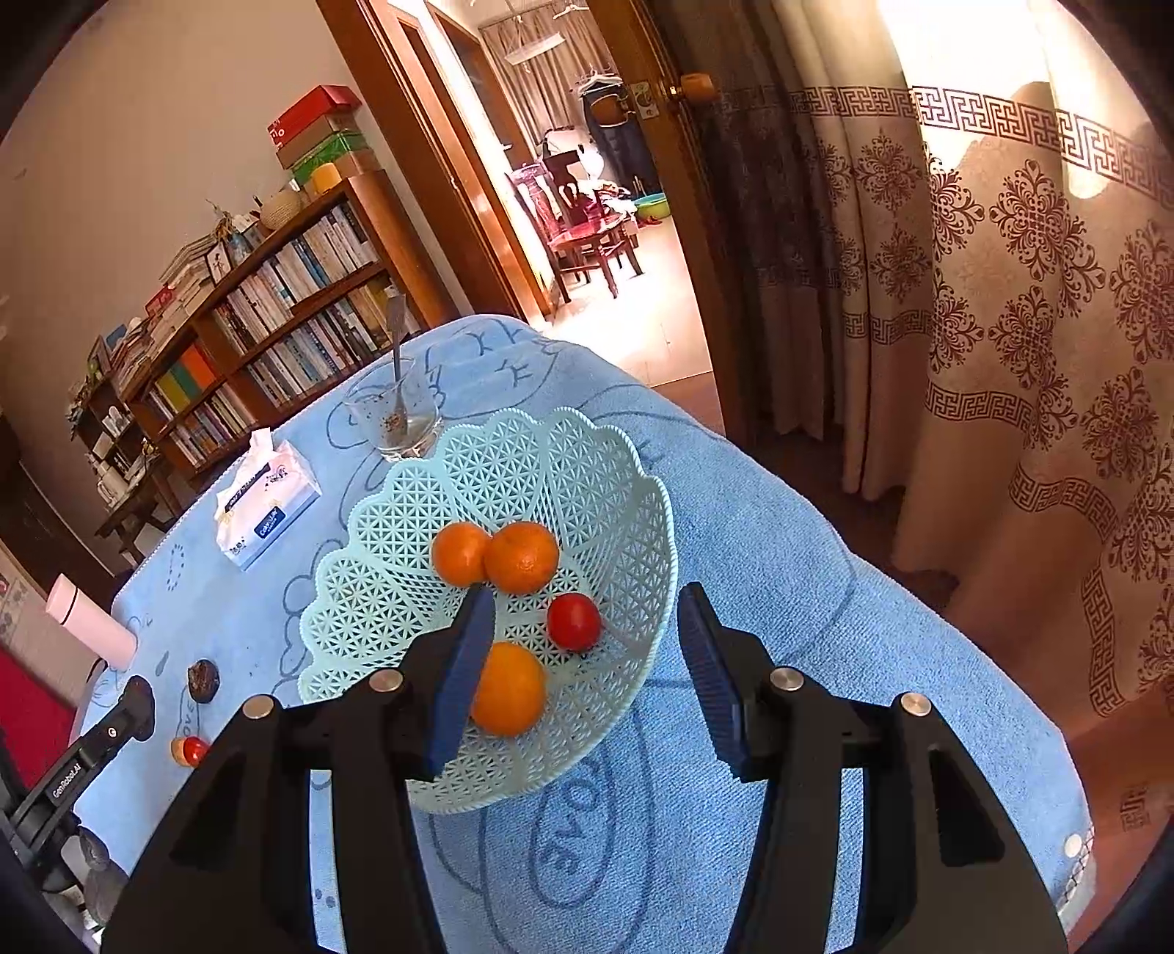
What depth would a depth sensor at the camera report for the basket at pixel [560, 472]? Approx. 25.5 centimeters.
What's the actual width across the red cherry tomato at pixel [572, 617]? Approx. 2.4 centimeters.
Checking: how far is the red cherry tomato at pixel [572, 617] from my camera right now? Approx. 19.7 centimeters.
